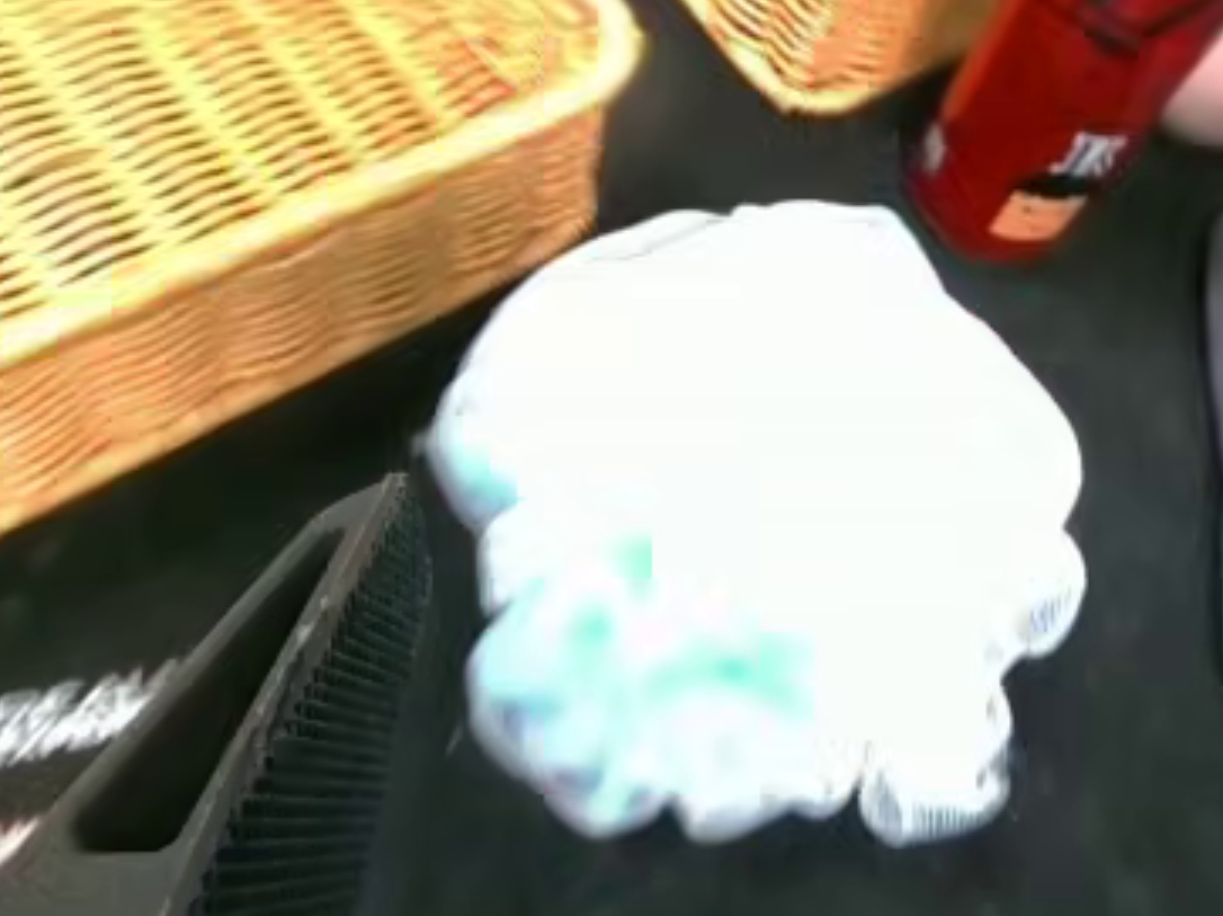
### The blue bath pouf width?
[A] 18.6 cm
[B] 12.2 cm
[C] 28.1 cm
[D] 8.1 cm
[B] 12.2 cm

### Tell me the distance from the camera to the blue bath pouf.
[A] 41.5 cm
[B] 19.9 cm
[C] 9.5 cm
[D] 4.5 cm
[B] 19.9 cm

